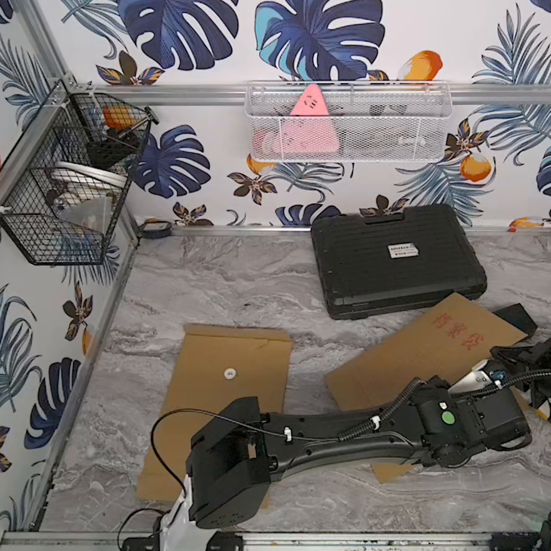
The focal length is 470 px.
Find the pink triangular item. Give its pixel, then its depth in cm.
(310, 124), 93.8 cm
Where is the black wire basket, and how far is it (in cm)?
(92, 145), 99.2 cm
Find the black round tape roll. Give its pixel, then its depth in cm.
(152, 228), 123.8 cm
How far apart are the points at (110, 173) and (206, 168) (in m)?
0.32
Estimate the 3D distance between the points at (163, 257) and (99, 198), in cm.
37.1
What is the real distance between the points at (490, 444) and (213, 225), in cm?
94.5
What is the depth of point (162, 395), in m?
0.95
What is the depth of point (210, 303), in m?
1.10
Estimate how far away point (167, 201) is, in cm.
122.1
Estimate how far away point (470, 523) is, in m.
0.80
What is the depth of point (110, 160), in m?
0.94
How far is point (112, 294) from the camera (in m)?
1.17
